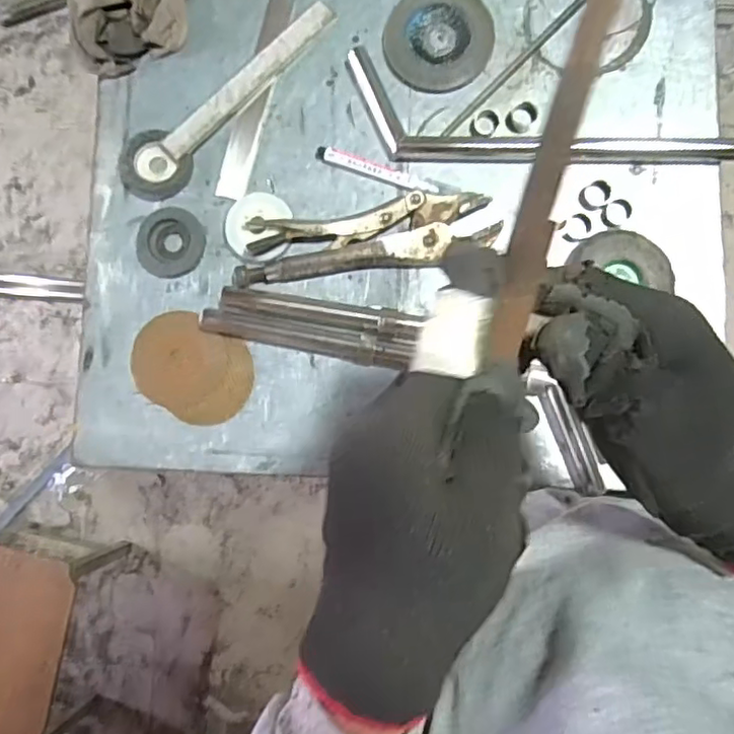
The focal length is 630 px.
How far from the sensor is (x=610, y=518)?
37.2cm

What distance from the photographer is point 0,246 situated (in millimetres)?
1595

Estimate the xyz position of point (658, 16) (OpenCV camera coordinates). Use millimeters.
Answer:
(253, -305, 525)

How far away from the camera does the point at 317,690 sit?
268 millimetres

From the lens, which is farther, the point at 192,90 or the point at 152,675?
the point at 152,675

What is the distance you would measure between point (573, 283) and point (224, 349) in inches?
13.86

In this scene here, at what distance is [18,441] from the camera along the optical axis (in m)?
1.545

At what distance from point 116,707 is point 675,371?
1590 millimetres

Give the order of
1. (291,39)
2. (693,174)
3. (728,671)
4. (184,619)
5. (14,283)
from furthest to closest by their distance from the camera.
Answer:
(14,283)
(184,619)
(291,39)
(693,174)
(728,671)

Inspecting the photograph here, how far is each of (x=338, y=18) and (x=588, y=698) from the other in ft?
1.822

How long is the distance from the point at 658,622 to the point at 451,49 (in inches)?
18.95

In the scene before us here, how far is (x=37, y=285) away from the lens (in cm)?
160.5

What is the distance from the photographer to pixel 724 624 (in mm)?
278

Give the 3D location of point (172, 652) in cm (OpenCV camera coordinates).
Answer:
(-43.5, 64.1, 149.1)

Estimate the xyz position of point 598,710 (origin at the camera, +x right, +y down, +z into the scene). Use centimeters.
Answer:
(8.4, 12.4, 23.1)

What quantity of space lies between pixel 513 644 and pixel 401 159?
40.4 centimetres

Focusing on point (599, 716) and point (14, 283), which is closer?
point (599, 716)

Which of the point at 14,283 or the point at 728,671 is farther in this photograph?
the point at 14,283

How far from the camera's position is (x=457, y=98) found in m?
0.546

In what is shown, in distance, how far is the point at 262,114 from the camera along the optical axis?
0.567 meters

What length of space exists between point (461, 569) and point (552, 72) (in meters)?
0.458

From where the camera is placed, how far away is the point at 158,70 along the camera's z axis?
0.582 meters

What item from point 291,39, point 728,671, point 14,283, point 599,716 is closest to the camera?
point 599,716
